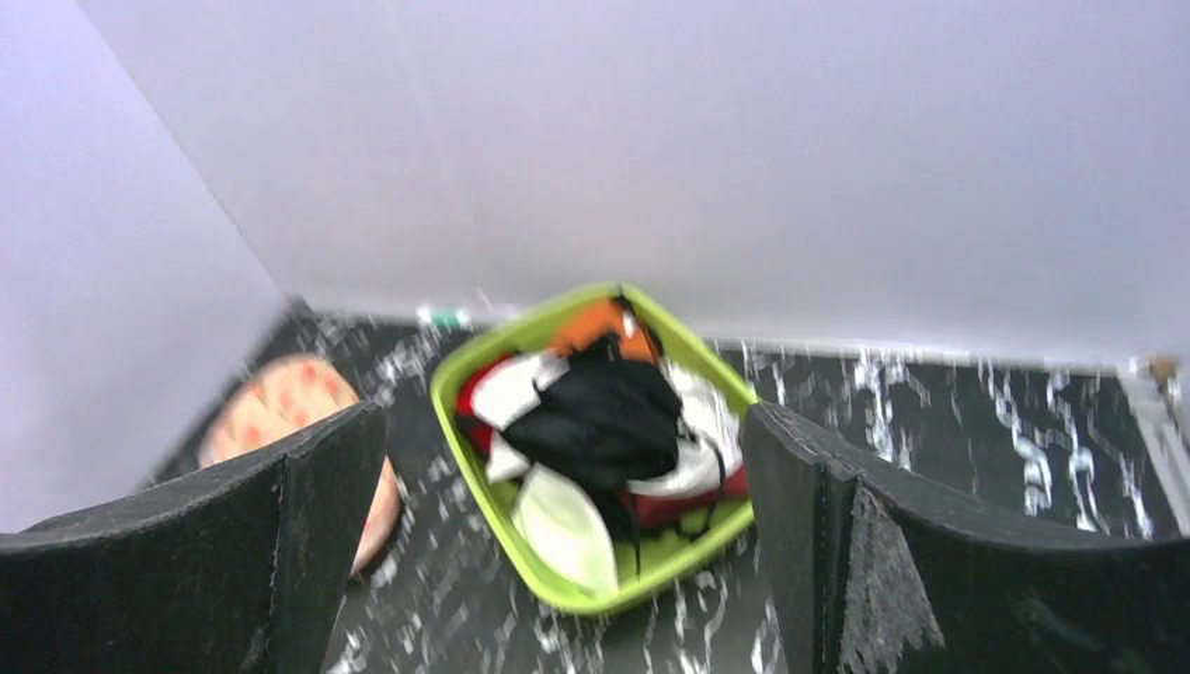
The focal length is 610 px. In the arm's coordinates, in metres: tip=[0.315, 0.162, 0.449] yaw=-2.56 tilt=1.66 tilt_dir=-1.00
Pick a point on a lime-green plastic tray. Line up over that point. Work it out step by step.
Lime-green plastic tray: pixel (679, 565)
Spot straight below the gripper: below the image
Offset right in the image ≈ 0.017 m
Offset up in the image ≈ 0.126 m
Image right, in the arm's axes = (cos(yaw), sin(yaw)) = (cos(-2.56), sin(-2.56)) = (-0.836, -0.549)
Image up, in the arm's axes = (-sin(yaw), cos(yaw)) = (0.549, -0.836)
Move = offset right · image right + offset up · image up = 0.017 · (-0.836, -0.549) + 0.126 · (0.549, -0.836) = (0.055, -0.115) m
Target = tip + move = (0.315, 0.162) + (0.055, -0.115) = (0.370, 0.047) m
Length of the move = √(0.055² + (-0.115)²) = 0.127 m
Lined up already (within 0.02 m)? 0.127 ≥ 0.02, so no
